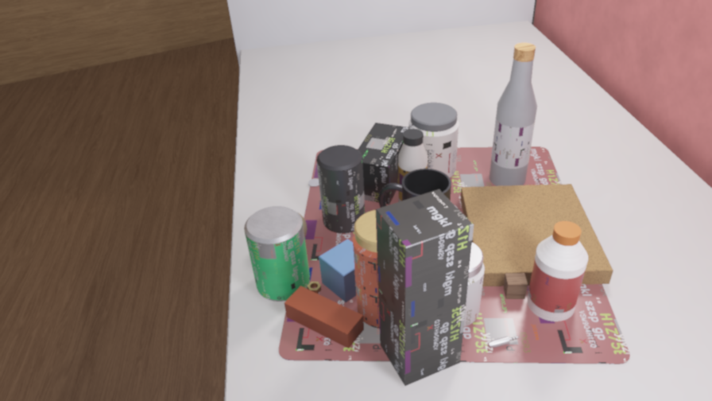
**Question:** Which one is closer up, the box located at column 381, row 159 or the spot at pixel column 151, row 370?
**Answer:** box located at column 381, row 159

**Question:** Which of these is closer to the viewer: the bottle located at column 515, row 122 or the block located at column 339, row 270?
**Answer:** block

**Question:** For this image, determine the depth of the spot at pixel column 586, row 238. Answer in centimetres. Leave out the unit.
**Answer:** 79.9

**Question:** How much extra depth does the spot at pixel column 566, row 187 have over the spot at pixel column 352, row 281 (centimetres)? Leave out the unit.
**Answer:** 14.8

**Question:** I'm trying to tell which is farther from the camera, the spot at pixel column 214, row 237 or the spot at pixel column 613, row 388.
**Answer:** spot at pixel column 214, row 237

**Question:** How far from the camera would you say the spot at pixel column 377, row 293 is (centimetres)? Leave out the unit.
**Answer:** 67.8

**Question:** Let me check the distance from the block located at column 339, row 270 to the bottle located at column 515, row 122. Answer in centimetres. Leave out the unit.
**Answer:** 35.9

